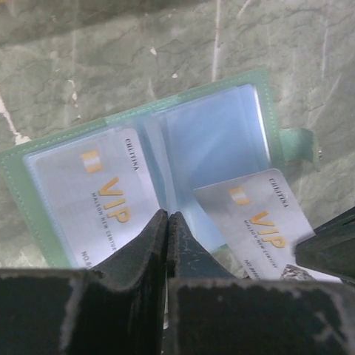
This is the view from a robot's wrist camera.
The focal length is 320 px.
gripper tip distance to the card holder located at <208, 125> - 6 cm
